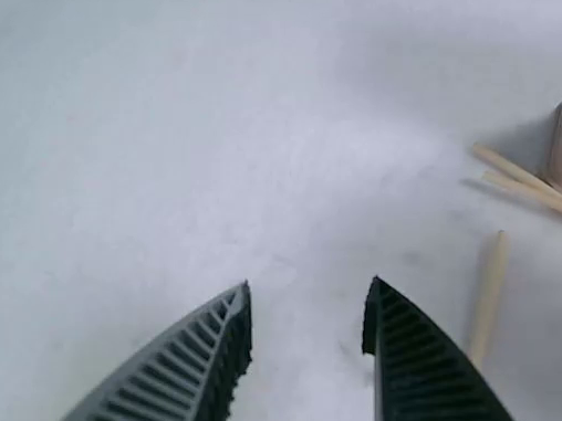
Is the surface at [6, 319] or is the surface at [217, 22] the farther one from the camera? Tell me briefly. -> The surface at [217, 22], I'd say.
Say the depth of the surface at [211, 30]. Answer in a sentence. -> It's 36.6 centimetres away.
I want to know how far the surface at [142, 251] is from the camera. Tell me briefly. -> Around 25.4 centimetres.
